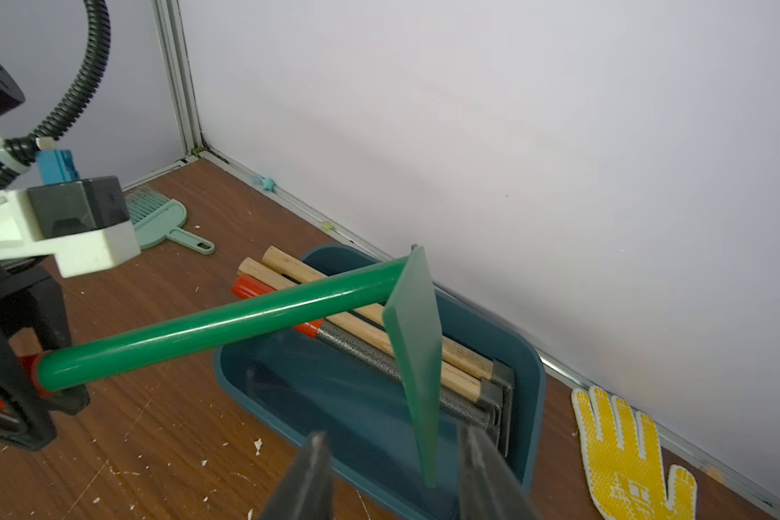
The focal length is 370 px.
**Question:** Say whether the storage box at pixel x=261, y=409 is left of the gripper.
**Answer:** yep

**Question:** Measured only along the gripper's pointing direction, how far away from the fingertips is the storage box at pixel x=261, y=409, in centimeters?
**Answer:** 21.0 cm

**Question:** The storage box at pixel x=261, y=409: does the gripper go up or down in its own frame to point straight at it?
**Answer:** down

